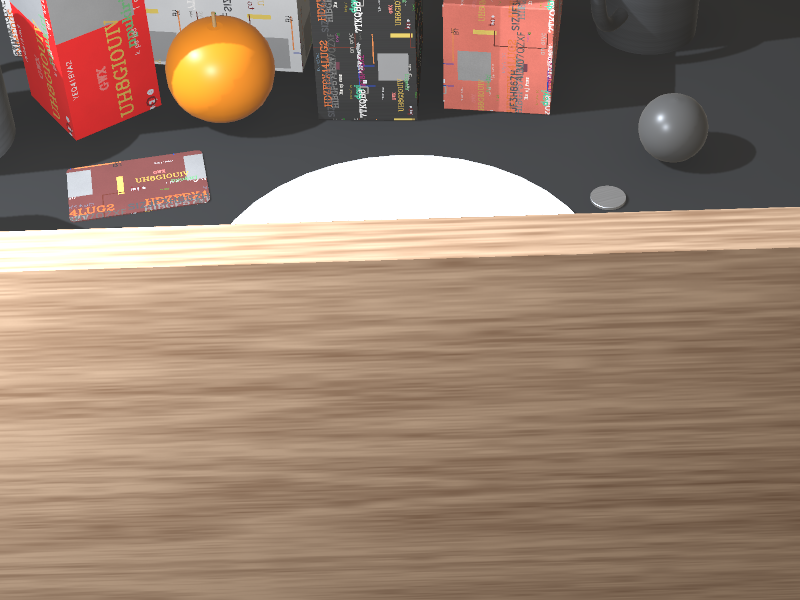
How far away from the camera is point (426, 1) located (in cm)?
110.2

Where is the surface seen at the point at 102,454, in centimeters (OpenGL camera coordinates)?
(-10.5, -5.5, -54.1)

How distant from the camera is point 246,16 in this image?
1.014 meters

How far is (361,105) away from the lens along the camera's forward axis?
0.988 meters

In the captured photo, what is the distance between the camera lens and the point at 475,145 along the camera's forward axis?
97.4 cm

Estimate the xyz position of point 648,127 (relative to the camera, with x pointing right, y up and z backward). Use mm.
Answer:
(152, 106, -933)

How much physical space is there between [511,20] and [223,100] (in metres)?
0.188

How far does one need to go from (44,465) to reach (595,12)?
0.576m

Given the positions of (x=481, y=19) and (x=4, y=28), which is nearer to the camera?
(x=481, y=19)

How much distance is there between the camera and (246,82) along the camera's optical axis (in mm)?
961

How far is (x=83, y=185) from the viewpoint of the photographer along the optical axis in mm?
953

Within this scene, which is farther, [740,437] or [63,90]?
[63,90]

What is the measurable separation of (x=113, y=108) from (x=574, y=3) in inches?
13.37

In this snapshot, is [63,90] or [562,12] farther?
[562,12]

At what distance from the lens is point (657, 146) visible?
93.3cm

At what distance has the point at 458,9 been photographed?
950 millimetres

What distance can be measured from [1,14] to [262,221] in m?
0.334
